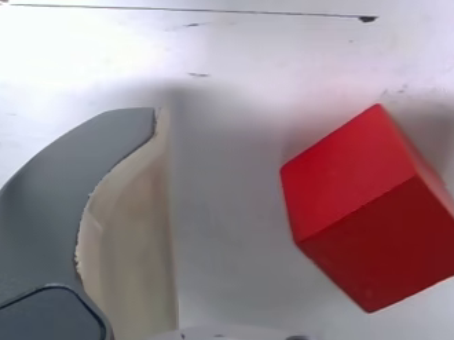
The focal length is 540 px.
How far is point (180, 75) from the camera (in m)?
0.173
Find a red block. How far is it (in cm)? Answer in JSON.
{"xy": [376, 218], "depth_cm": 14.4}
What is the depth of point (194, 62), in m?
0.170
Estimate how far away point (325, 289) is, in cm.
21.9
